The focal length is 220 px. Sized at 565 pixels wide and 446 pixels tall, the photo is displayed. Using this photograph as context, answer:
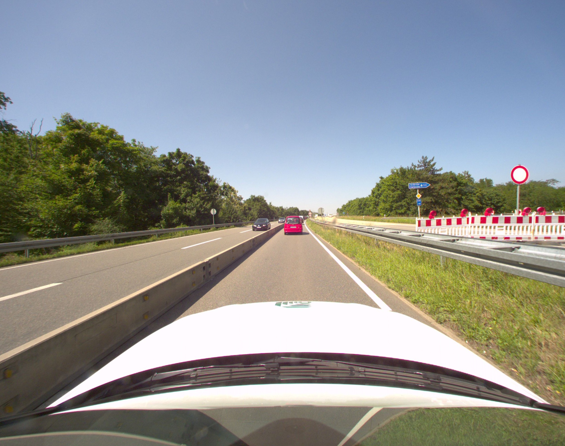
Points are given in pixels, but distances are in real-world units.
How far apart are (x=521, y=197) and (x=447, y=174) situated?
53.8 meters

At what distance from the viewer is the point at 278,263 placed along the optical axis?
740 centimetres

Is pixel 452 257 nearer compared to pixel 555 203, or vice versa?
pixel 452 257

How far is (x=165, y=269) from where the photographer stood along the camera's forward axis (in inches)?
280

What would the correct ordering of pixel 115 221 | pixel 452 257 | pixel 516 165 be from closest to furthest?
pixel 452 257 < pixel 516 165 < pixel 115 221

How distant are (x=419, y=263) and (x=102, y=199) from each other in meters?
22.1

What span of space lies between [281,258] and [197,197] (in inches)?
1098

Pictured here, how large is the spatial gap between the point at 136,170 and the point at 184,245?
28.8 meters

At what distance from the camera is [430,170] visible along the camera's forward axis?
1539 inches

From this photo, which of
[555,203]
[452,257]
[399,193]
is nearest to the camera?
[452,257]

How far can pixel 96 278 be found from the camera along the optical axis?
6127 millimetres

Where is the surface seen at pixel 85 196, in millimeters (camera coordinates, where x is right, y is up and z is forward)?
(-13815, 1869, 16096)

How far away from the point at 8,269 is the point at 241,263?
7483mm

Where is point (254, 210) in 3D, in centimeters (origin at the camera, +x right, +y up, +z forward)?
(-828, 377, 6834)

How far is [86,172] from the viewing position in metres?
16.8

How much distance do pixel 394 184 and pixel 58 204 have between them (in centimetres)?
4945

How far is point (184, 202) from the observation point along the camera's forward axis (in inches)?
1323

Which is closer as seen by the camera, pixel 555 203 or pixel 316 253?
pixel 316 253

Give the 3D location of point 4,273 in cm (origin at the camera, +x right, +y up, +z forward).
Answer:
(-834, -148, 703)

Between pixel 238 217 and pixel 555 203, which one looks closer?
pixel 238 217

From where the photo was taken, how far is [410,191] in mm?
42025

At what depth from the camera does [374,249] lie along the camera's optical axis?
7.41m

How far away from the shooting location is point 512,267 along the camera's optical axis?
9.56ft
